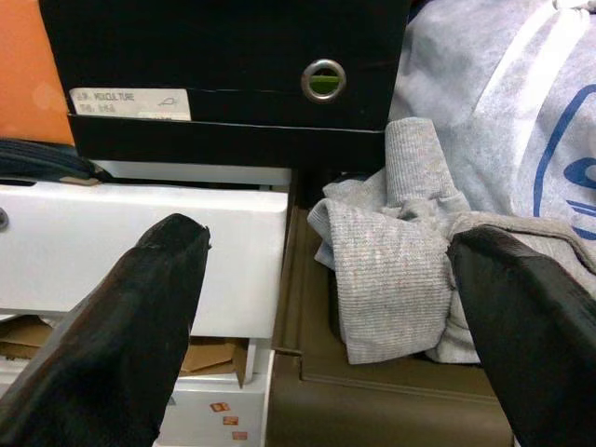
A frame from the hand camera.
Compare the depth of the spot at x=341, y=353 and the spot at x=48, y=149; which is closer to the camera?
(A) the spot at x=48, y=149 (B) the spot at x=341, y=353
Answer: B
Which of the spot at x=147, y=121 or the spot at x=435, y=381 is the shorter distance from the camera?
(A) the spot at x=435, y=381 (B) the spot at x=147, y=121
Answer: A
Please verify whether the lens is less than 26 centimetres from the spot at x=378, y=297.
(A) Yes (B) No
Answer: A
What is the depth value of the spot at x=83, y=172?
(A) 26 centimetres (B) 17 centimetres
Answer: A
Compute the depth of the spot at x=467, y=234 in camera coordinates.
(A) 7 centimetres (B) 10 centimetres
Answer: B
